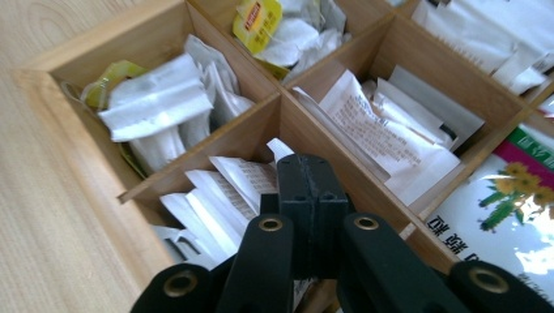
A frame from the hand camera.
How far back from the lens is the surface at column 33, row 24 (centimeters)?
22.2 cm
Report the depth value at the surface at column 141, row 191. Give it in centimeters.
9.7 cm
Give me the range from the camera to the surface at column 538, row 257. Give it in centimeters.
10.0 cm
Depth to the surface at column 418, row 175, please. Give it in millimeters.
121 mm
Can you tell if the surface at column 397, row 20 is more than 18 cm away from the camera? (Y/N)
N
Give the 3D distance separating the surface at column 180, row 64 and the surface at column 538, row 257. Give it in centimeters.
15.7 cm
